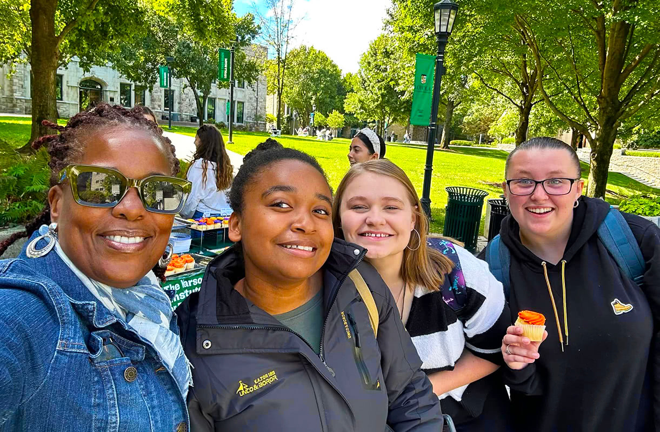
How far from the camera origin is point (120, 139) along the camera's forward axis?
1.41 m

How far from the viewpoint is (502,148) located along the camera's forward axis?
5491cm

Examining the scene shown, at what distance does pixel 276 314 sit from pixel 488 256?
1.60m

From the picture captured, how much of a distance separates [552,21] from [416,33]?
4.47 metres

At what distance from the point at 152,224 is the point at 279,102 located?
4587 centimetres

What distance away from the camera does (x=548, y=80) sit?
17.5 meters

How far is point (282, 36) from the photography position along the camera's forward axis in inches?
1650

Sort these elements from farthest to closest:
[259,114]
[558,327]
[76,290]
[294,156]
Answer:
[259,114], [558,327], [294,156], [76,290]

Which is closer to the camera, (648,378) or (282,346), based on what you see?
(282,346)

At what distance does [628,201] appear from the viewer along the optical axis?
31.0 feet

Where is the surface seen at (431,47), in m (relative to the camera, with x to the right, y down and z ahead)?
(3.37, -5.60, 13.79)

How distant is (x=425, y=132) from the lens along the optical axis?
6359 cm

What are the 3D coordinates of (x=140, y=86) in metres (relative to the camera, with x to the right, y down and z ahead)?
(-19.86, -13.58, 43.31)

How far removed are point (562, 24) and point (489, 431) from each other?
38.6ft

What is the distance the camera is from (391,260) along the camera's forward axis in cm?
239

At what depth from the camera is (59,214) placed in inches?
54.3

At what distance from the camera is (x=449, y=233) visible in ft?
28.1

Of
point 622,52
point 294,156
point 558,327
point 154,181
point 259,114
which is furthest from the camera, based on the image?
point 259,114

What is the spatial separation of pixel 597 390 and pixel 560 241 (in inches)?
33.9

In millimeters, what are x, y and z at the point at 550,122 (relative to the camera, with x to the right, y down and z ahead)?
(15188, -6456, 28562)

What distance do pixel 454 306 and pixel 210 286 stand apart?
4.29ft

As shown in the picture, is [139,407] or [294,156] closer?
[139,407]

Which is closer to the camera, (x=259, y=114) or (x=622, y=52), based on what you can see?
(x=622, y=52)
